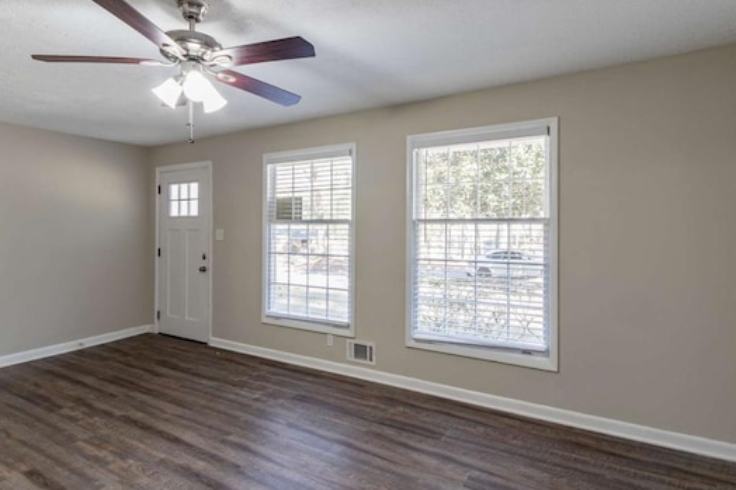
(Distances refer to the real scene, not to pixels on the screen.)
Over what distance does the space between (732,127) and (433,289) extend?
2179 millimetres

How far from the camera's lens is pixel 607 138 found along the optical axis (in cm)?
286

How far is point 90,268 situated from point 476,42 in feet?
15.8

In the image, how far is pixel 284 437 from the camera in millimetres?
2927

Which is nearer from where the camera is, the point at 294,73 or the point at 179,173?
the point at 294,73

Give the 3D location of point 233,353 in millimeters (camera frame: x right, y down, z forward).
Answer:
(-1428, 1146, 4801)

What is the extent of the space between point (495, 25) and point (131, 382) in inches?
155

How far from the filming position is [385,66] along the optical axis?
2826mm

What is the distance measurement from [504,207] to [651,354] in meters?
1.31

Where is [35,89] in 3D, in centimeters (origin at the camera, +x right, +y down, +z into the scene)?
(-245, -116, 328)

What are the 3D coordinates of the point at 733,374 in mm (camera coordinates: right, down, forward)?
(2107, 741, 2560)

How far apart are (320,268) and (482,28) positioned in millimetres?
2625

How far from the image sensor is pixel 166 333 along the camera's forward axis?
5.58 meters

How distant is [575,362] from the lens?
119 inches

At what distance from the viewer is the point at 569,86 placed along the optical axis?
9.74ft

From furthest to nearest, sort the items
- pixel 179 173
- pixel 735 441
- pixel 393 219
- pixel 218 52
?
1. pixel 179 173
2. pixel 393 219
3. pixel 735 441
4. pixel 218 52

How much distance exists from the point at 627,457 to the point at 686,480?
30 cm

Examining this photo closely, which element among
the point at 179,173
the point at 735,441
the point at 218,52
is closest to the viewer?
the point at 218,52

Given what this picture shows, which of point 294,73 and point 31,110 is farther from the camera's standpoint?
point 31,110

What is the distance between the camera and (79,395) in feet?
11.9

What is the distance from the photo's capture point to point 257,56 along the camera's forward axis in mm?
1946

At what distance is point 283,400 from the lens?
3.51 meters
